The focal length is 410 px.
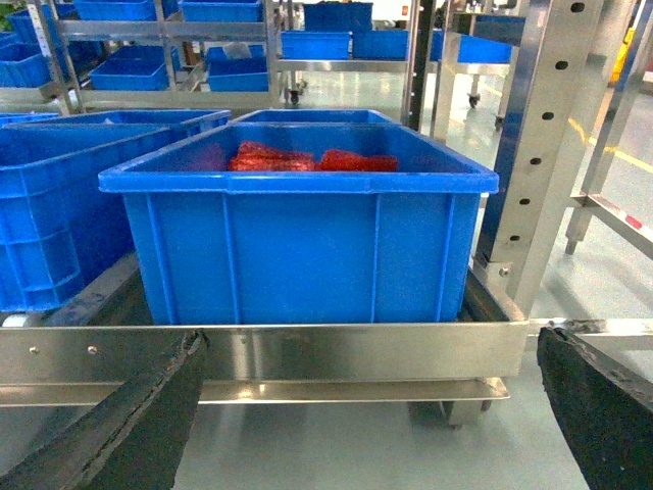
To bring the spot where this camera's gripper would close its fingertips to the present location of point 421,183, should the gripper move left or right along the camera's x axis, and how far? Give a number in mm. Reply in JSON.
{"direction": "right", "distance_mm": 66}

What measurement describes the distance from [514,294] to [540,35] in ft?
1.02

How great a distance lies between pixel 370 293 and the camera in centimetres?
39.9

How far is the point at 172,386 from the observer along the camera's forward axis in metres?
0.08

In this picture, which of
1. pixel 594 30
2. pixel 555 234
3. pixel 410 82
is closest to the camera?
pixel 594 30

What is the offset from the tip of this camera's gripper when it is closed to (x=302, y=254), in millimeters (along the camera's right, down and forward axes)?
(-37, -23, 279)

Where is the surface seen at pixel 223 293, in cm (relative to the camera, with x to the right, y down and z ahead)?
(-10.6, 3.8, 39.8)

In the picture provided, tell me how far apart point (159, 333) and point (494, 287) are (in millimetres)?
366

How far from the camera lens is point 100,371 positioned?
414mm

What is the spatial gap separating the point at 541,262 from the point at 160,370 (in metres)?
0.57

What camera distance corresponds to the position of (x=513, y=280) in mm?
539

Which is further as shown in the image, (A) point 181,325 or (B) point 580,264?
(B) point 580,264

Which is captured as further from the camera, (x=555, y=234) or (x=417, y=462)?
(x=417, y=462)

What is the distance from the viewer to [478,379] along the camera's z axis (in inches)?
17.95

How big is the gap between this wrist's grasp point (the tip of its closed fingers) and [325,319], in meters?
0.31

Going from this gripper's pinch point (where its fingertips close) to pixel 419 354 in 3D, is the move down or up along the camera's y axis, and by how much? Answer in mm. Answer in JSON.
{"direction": "down", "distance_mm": 79}

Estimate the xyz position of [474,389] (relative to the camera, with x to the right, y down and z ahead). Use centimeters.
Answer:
(15.6, 14.8, 45.0)

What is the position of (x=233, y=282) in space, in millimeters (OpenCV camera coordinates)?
(-94, 26, 386)

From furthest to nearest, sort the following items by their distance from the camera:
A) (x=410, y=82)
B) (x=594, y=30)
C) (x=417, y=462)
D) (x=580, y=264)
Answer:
1. (x=580, y=264)
2. (x=410, y=82)
3. (x=417, y=462)
4. (x=594, y=30)

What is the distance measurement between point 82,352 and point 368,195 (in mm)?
320

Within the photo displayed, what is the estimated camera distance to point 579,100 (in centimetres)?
43.7

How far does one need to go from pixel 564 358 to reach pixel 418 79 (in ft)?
3.42

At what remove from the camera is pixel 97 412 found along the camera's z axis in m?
0.07

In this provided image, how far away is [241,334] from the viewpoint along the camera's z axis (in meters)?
0.40

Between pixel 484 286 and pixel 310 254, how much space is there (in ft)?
0.74

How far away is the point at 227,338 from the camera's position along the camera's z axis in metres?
0.40

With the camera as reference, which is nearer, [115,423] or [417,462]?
[115,423]
